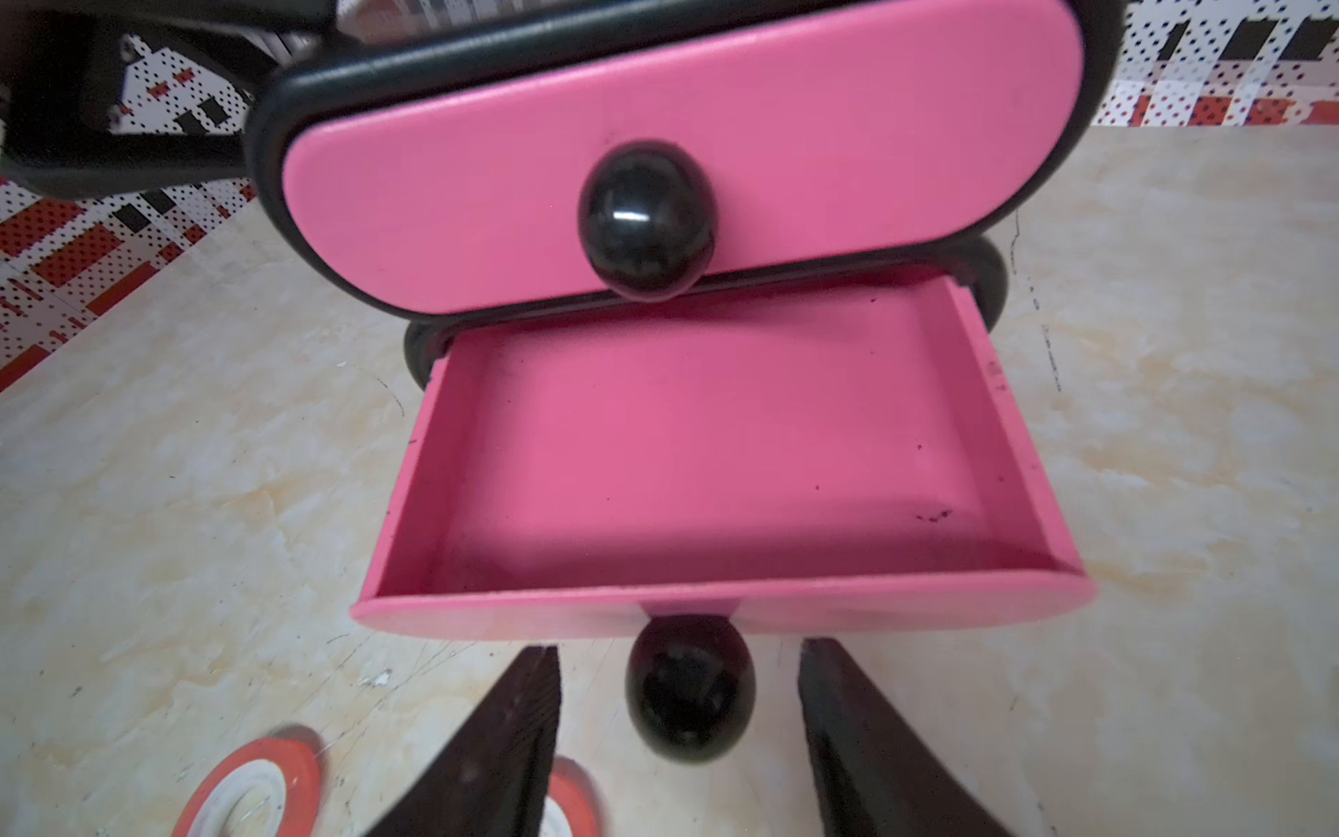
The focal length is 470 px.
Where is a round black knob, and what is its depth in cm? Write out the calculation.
Pixel: (648, 207)
Endpoints: (578, 221), (715, 221)
Size in pixels = 715 - 578 = 137 px
True size ~ 2.9 cm
Depth = focal length * true size / size in pixels = 470 * 2.9 / 137 = 9.9 cm
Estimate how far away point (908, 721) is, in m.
0.173
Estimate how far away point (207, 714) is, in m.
0.216
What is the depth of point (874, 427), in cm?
15.0
